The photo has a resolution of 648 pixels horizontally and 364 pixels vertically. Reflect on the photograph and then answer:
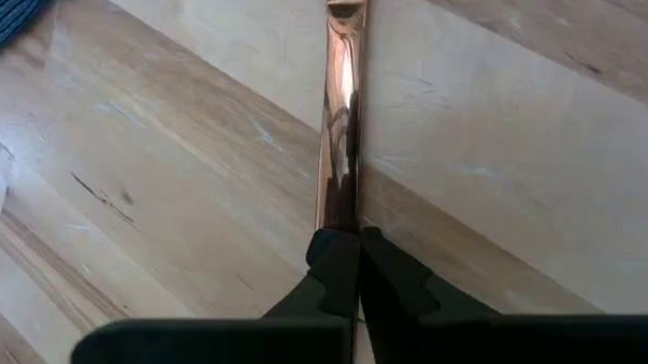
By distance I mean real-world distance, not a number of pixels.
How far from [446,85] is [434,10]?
21mm

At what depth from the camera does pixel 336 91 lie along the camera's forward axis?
0.331 feet

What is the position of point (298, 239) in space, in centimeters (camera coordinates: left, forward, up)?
(0.8, 10.8, -1.8)

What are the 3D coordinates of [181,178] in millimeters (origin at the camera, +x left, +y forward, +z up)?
(52, 127, 1)

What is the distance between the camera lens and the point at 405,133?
0.324ft

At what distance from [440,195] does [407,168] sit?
12 millimetres

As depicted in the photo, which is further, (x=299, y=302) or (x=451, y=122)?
(x=451, y=122)

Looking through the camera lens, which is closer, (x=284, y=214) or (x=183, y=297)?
(x=284, y=214)

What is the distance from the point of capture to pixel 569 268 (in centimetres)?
9.0

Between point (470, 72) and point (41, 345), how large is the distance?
21.5 cm

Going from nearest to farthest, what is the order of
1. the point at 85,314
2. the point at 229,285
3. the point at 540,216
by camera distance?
the point at 540,216 < the point at 229,285 < the point at 85,314

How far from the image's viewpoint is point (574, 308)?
9.0 cm

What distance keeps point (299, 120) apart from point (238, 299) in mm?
67

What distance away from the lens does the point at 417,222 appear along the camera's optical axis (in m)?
0.101

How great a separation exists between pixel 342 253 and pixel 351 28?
0.062 metres

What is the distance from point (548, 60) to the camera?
0.284ft

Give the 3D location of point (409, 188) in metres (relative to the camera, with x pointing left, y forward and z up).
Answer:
(-0.025, 0.100, -0.002)

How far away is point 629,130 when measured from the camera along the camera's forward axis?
82mm

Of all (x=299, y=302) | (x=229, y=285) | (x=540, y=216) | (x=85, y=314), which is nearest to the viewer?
(x=299, y=302)

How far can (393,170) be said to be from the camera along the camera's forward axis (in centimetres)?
10.1

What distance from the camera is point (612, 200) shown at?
0.085 m

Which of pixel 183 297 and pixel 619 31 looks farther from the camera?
pixel 183 297
